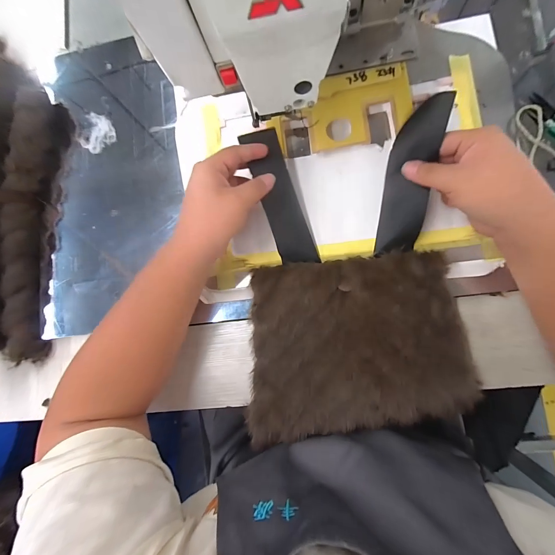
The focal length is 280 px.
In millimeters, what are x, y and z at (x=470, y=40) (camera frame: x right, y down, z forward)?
(251, -307, 369)

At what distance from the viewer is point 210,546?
0.714 ft

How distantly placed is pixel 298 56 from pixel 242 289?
25.1 centimetres

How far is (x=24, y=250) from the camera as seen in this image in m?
0.43

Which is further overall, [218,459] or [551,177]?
[218,459]

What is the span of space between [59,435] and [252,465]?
201 millimetres

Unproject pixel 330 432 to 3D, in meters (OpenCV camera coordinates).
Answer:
(0.060, 0.175, 0.322)

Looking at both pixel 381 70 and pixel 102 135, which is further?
pixel 102 135

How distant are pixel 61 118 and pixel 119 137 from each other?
0.10 metres

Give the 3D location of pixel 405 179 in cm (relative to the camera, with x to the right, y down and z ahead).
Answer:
(14.2, -10.8, 31.5)

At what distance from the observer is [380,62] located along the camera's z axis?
354 millimetres

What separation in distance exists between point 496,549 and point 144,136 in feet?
1.91

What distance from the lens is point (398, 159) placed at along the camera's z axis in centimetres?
31.6

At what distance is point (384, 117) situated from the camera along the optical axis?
0.38 meters

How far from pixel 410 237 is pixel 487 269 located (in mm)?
100

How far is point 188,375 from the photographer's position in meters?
0.39

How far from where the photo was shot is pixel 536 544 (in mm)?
202

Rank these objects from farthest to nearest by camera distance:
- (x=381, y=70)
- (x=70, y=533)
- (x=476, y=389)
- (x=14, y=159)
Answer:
1. (x=14, y=159)
2. (x=381, y=70)
3. (x=476, y=389)
4. (x=70, y=533)

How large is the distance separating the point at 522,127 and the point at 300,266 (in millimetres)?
319

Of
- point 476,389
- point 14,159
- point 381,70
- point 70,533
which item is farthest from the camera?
point 14,159

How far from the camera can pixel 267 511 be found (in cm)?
24.3

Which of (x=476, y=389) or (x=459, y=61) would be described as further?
(x=459, y=61)

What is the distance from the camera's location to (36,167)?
16.80 inches
